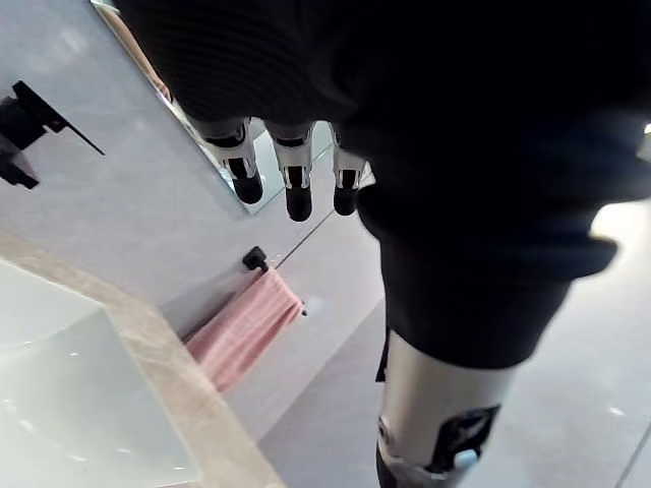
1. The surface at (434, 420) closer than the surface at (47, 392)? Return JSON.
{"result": true}
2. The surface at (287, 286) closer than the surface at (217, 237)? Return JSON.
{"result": false}
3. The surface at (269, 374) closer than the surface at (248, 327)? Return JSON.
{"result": false}
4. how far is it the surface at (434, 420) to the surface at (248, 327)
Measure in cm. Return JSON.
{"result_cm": 81.6}
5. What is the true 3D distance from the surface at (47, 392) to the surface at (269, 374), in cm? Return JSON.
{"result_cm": 80.5}
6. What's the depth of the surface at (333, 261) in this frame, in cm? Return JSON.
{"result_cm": 109.0}
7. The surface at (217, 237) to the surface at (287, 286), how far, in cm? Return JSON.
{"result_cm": 30.7}
